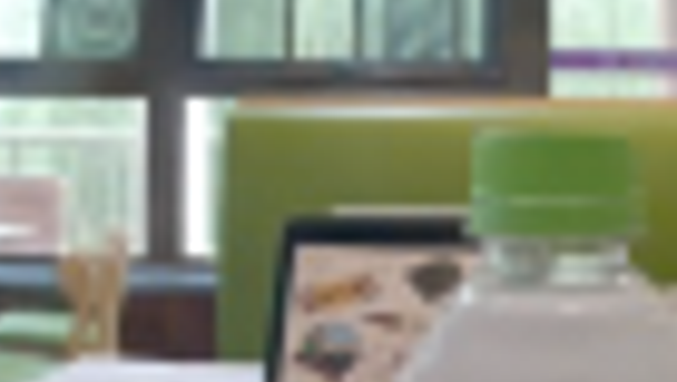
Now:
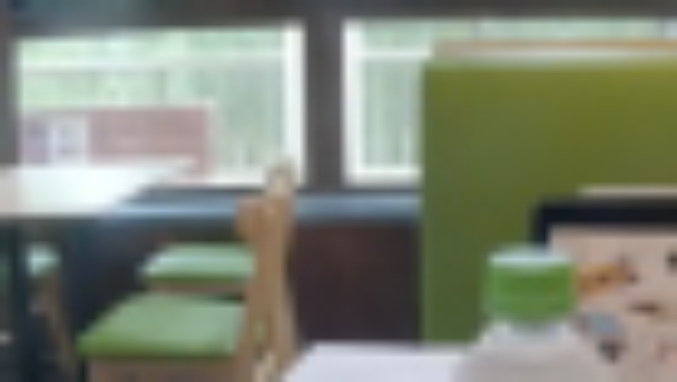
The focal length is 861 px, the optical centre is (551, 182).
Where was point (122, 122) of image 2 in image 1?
out of view
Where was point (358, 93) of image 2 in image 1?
[199, 170]
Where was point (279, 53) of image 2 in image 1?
[127, 130]
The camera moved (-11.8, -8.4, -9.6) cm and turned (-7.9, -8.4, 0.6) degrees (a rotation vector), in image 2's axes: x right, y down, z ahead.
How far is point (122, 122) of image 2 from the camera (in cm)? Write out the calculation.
Match in image 1: out of view, so can't triangulate
Depth: about 287.6 cm
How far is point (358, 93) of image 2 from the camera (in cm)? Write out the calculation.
Match in image 1: (199, 170)
Lens distortion: too large to triangulate
Depth: about 294.5 cm
